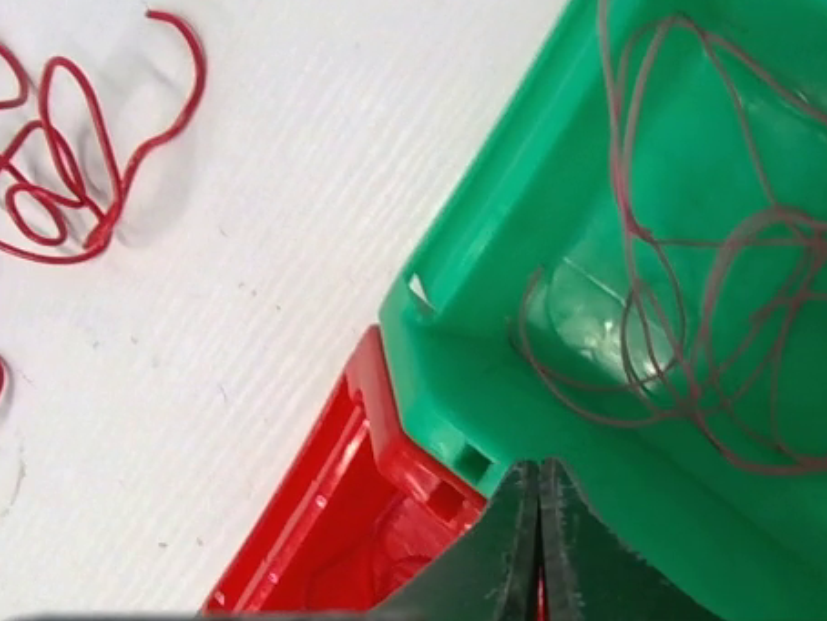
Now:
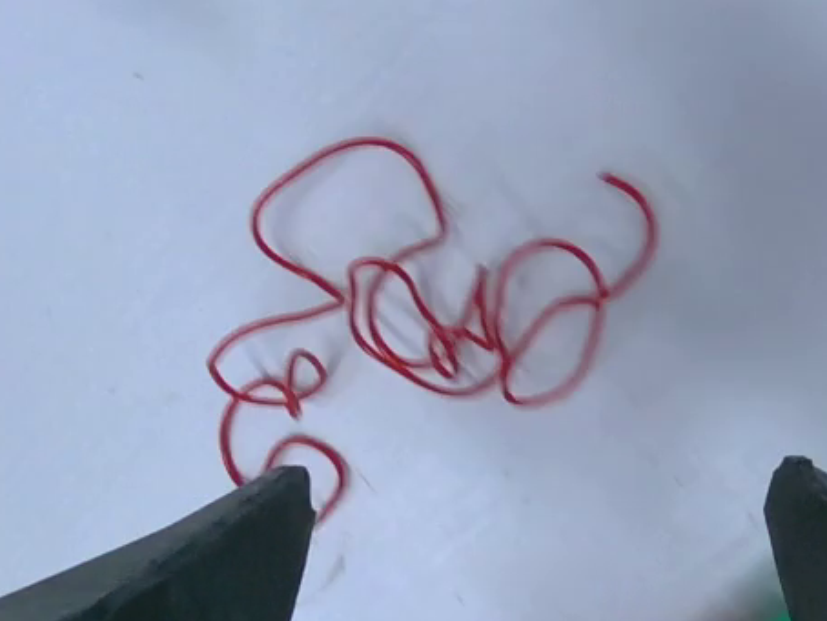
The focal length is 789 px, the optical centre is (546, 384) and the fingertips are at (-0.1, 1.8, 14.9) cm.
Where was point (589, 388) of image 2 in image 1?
[179, 225]
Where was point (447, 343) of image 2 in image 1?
[56, 214]
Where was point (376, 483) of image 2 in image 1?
[32, 374]
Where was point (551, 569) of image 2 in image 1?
[188, 425]
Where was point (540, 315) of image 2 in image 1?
[124, 165]
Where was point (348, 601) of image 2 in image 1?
[34, 505]
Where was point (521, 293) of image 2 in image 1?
[104, 147]
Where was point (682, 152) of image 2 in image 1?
out of view
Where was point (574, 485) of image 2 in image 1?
[188, 328]
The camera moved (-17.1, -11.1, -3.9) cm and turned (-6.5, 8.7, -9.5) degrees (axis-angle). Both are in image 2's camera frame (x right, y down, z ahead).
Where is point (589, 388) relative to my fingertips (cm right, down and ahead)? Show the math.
Match in image 1: (179, 225)
Lens distortion: small
Without the rotation = (179, 225) rotated by (6.5, -8.7, 9.5) degrees = (49, 33)
Shift in x = 49 − 589 = -540 px
Pixels from centre = 49 − 546 = -497 px
Depth = (focal length × move right − pixels from centre × move ahead) ÷ shift = (789 × (-17.1) − (-497) × (-3.9)) ÷ (-540) = (-13491.9 − 1938.3) ÷ (-540) = -15430.2 ÷ (-540) = 28.6 cm
Right of the camera = (x − centre x) × depth ÷ focal length = (589 − 546) × 28.6 ÷ 789 = 1.6 cm
Down from the camera = (y − centre y) × depth ÷ focal length = (388 − 384) × 28.6 ÷ 789 = 0.1 cm
Offset = (right, down, depth) − fingertips = (1.6, 0.1, 28.6) − (-0.1, 1.8, 14.9) = (1.7, -1.7, 13.7) cm
Between the fingers? no
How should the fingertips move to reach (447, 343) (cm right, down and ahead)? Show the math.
Match in image 1: (56, 214)
Lens distortion: small
Without the rotation = (56, 214) rotated by (6.5, -8.7, 9.5) degrees = (-103, -12)
Shift in x = -103 − 447 = -550 px
Pixels from centre = -103 − 546 = -649 px
Depth = (focal length × move right − pixels from centre × move ahead) ÷ shift = (789 × (-17.1) − (-649) × (-3.9)) ÷ (-550) = (-13491.9 − 2531.1) ÷ (-550) = -16023 ÷ (-550) = 29.1 cm
Right of the camera = (x − centre x) × depth ÷ focal length = (447 − 546) × 29.1 ÷ 789 = -3.7 cm
Down from the camera = (y − centre y) × depth ÷ focal length = (343 − 384) × 29.1 ÷ 789 = -1.5 cm
Offset = (right, down, depth) − fingertips = (-3.7, -1.5, 29.1) − (-0.1, 1.8, 14.9) = (-3.6, -3.3, 14.2) cm
Between the fingers? no
